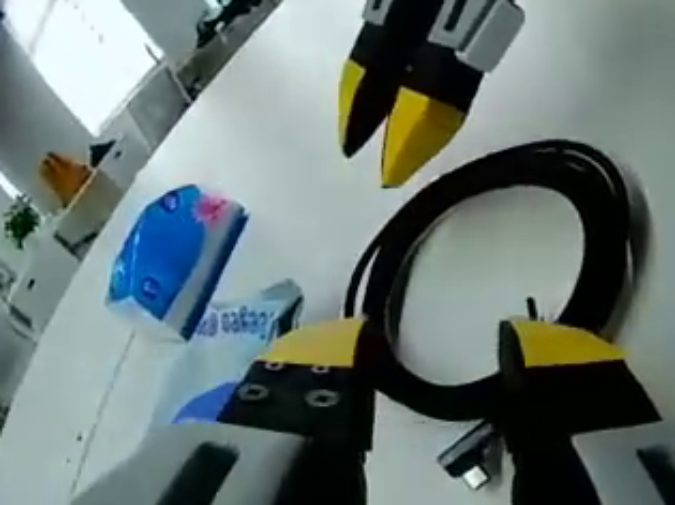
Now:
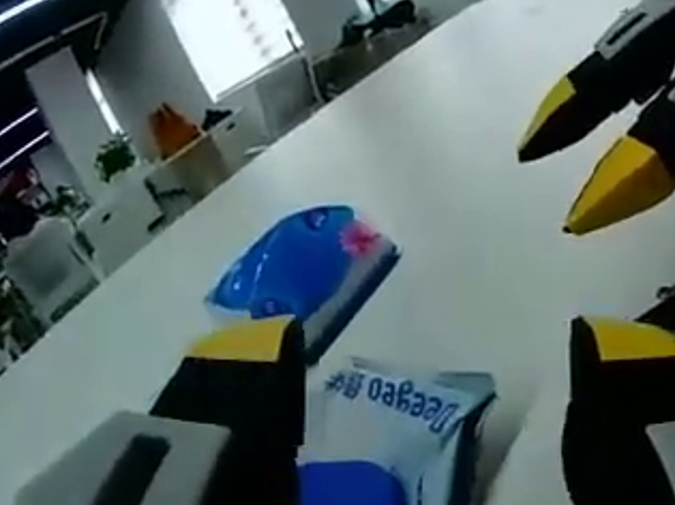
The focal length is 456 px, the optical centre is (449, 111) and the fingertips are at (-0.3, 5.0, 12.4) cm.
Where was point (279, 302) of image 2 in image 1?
[154, 280]
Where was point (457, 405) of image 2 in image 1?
[273, 313]
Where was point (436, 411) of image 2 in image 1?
[263, 324]
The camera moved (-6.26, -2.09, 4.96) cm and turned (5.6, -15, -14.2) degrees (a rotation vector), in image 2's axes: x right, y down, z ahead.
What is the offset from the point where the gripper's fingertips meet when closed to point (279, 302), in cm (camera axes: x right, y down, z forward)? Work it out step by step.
Match in image 1: (154, 280)
Lens distortion: too large to triangulate
Depth: about 27.5 cm
Right of the camera: about -11.6 cm
Down from the camera: about 13.0 cm
From the fingertips = (right, down, depth) - fingertips = (-11.6, 13.0, 27.5) - (-0.3, 5.0, 12.4) = (-11.3, 8.0, 15.1) cm
Between the fingers? no
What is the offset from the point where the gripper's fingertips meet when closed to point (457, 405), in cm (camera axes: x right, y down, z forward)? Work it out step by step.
Match in image 1: (273, 313)
Lens distortion: too large to triangulate
Depth: about 16.4 cm
Right of the camera: about 0.3 cm
Down from the camera: about 12.5 cm
From the fingertips = (right, down, depth) - fingertips = (0.3, 12.5, 16.4) - (-0.3, 5.0, 12.4) = (0.6, 7.5, 4.0) cm
Between the fingers? no
